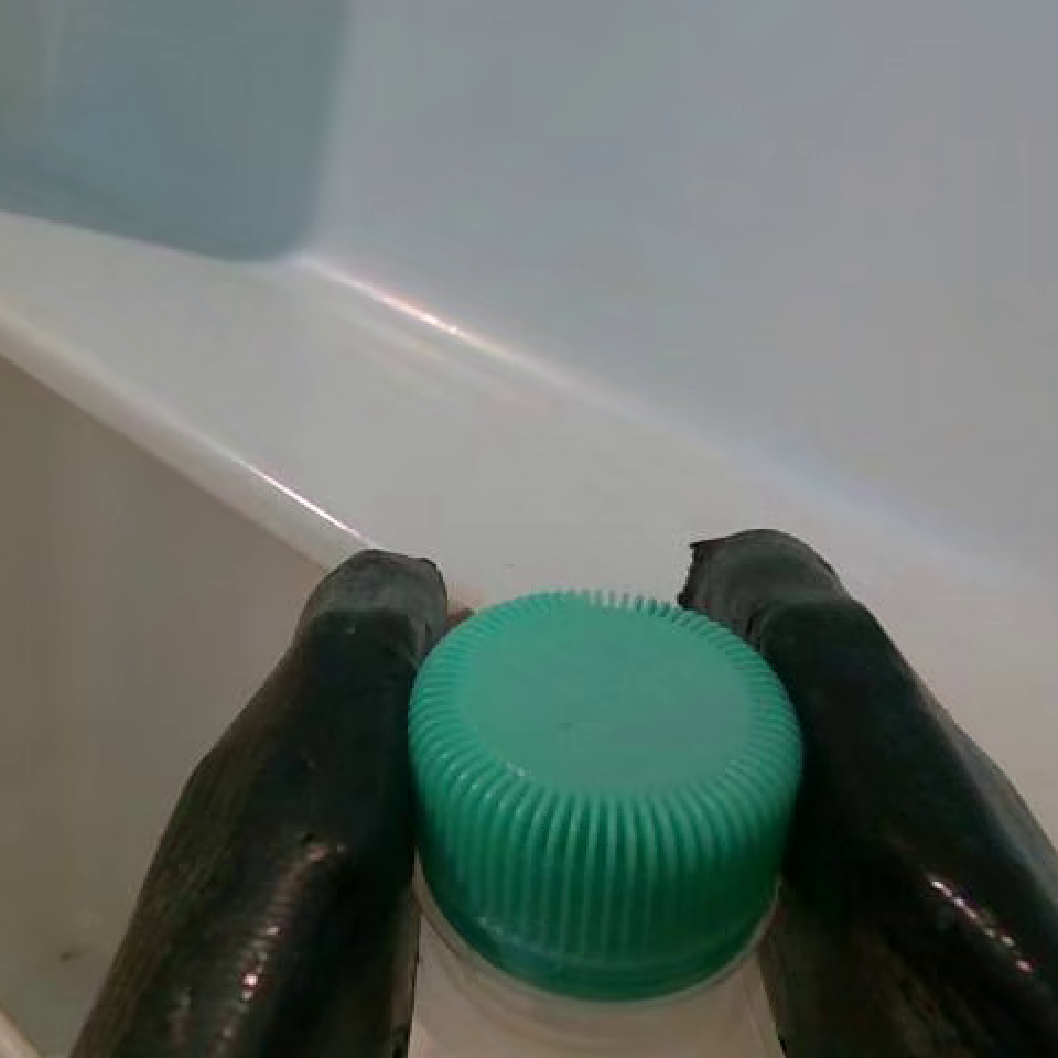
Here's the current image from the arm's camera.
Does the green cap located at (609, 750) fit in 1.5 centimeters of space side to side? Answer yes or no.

no

